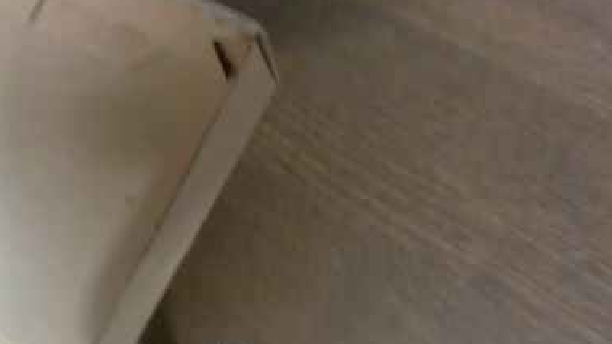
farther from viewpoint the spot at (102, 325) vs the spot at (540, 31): The spot at (540, 31).
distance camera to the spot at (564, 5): 281 mm.
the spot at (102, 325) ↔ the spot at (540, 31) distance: 248 mm.
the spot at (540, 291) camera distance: 256 mm.
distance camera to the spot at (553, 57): 277 mm.
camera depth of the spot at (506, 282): 259 mm.
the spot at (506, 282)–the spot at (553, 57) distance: 112 mm.
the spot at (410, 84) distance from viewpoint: 283 mm.
